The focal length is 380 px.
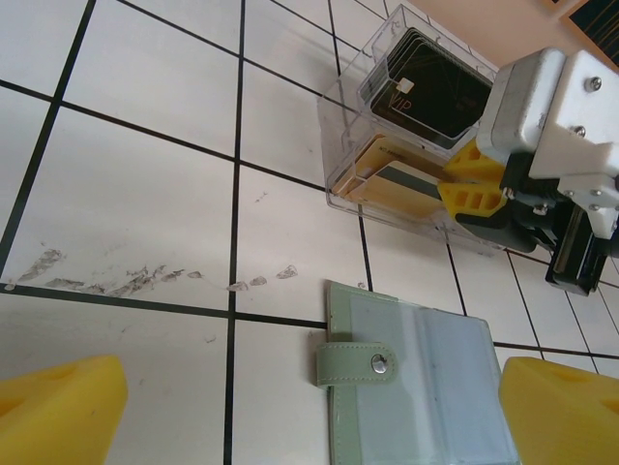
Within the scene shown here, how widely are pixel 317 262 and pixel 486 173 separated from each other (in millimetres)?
117

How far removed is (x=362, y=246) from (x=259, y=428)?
0.458 feet

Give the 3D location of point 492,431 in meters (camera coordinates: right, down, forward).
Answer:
(0.124, 0.132, 0.255)

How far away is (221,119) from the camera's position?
25.1cm

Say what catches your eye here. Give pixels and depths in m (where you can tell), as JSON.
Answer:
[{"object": "card holder", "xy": [426, 388], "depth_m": 0.238}, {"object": "clear plastic compartmented tray", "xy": [340, 127]}]

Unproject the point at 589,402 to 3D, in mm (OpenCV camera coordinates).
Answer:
(51, 30, 68)

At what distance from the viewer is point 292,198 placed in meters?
0.256

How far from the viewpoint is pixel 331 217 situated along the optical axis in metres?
0.268

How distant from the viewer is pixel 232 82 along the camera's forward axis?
27.2cm

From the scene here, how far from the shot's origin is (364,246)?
275 millimetres

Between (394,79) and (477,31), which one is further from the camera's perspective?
(477,31)

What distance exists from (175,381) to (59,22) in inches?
8.16

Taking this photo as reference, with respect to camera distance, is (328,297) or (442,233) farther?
(442,233)

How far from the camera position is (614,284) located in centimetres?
52.6

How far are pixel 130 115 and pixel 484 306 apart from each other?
0.303 meters

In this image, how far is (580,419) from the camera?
0.223 ft

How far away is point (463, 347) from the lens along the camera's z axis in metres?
0.272
